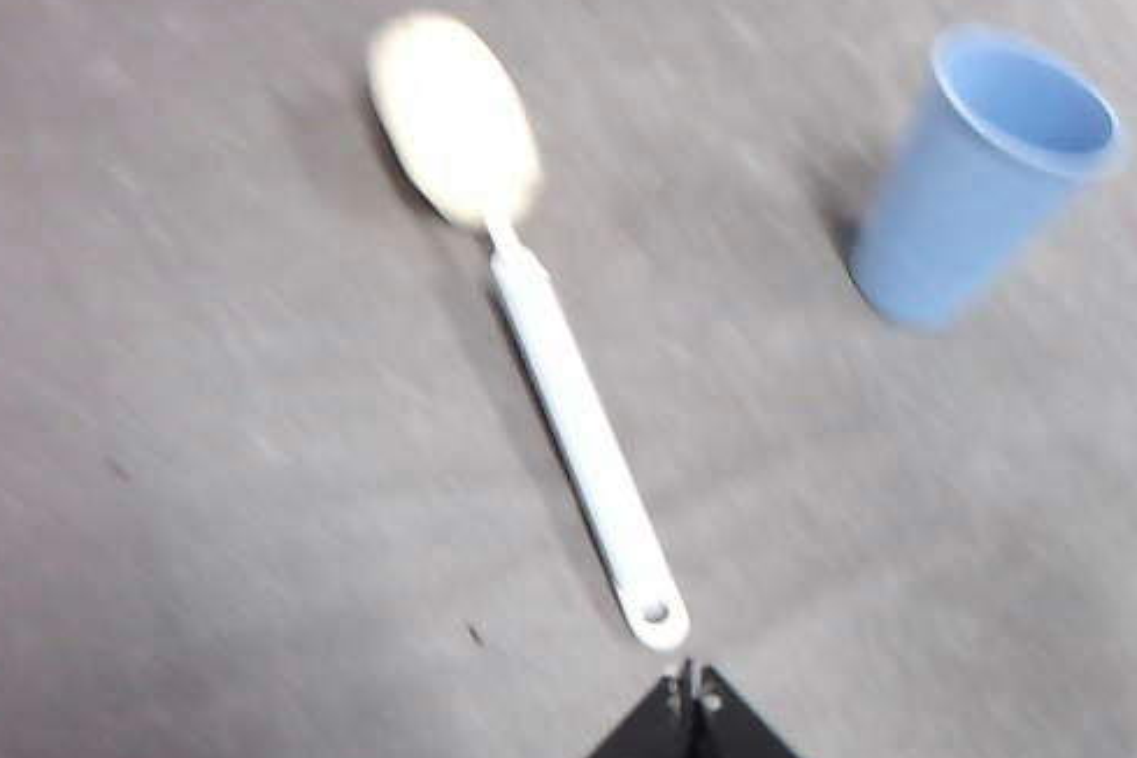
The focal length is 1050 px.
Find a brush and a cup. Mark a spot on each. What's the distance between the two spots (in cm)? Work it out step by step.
Brush: at (540, 326), depth ≈ 39.2 cm
Cup: at (982, 175), depth ≈ 43.2 cm
Offset in the image plane ≈ 18.7 cm
Depth offset = 43.2 − 39.2 = 4.0 cm
Distance = √(offset in the image plane² + depth offset²) = √(18.7² + 4.0²) = 19.1 cm
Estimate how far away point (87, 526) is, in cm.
31.8
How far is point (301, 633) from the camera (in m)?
0.319
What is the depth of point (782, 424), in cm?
42.8
